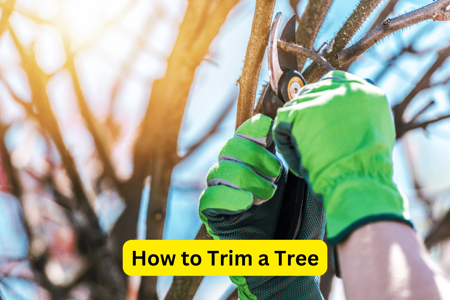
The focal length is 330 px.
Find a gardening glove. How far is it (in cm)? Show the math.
Position in the image: (343, 150)
Edges: (317, 83), (369, 220)
Size in the image = √((369 − 317)² + (220 − 83)²) = 147 px
Real size ≈ 15.8 cm
Depth = focal length × real size / size in the image = 330 × 15.8 / 147 = 35.5 cm
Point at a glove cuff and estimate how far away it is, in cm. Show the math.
Position in the image: (362, 205)
Edges: (327, 214), (405, 198)
Size in the image = √((405 − 327)² + (214 − 198)²) = 80 px
Real size ≈ 7.8 cm
Depth = focal length × real size / size in the image = 330 × 7.8 / 80 = 32.2 cm
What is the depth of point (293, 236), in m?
0.499
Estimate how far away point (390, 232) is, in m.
0.299
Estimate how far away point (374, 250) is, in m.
0.294
